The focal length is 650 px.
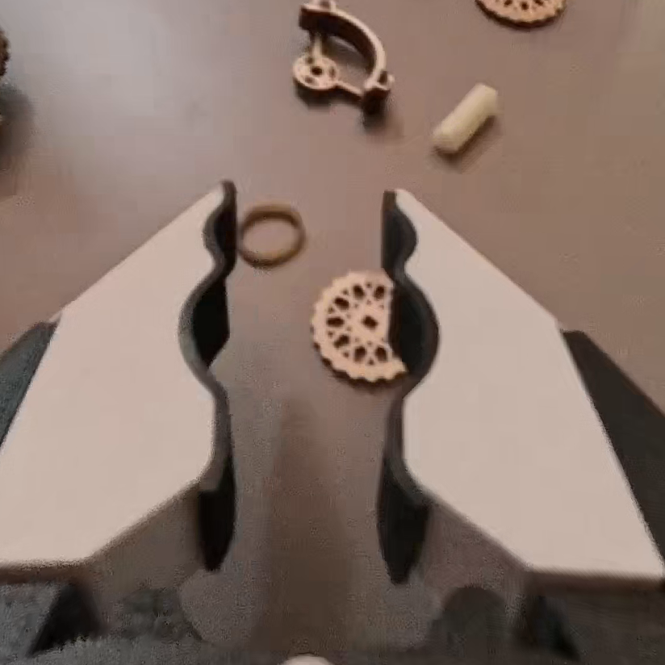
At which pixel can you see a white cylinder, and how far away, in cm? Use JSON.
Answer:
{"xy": [463, 117], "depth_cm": 20.0}

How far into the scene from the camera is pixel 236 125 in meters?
0.206

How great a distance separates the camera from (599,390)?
0.281 ft

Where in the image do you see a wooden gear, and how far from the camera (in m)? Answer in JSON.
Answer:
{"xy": [357, 328], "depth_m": 0.184}

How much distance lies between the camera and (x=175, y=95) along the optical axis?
0.208 m

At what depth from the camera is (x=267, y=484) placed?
172 mm

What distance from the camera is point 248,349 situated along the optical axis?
0.182m

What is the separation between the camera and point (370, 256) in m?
0.193

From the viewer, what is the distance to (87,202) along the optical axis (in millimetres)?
194

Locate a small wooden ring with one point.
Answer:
(269,236)

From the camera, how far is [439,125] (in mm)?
210
